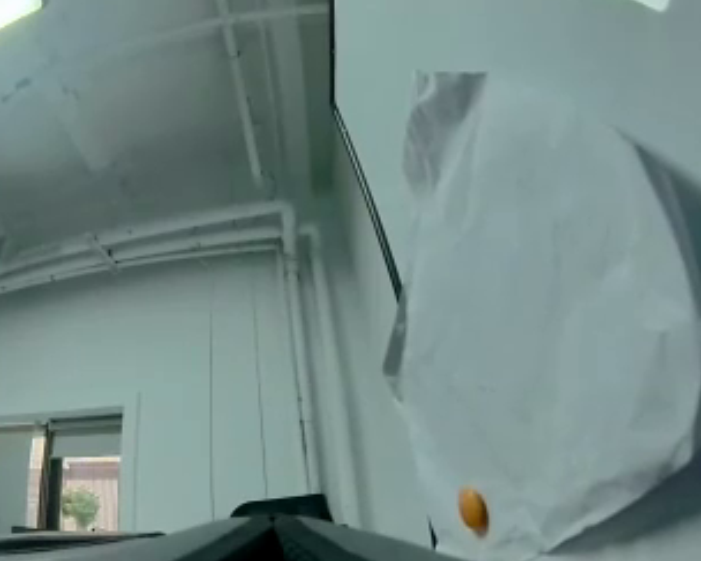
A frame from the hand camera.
The picture puts pixel (360, 215) at a depth of 2.16 meters.
The z-distance from the camera to pixel (84, 361) is 1.98 meters.
Pixel (49, 162) appears at a camera distance of 2.15 meters.
From the camera's viewpoint, the farther of pixel (38, 63) and pixel (393, 56) is pixel (38, 63).
The distance between the lens and pixel (21, 176) is 2.12 meters.
The distance between the lens and pixel (289, 273) is 2.42 meters.
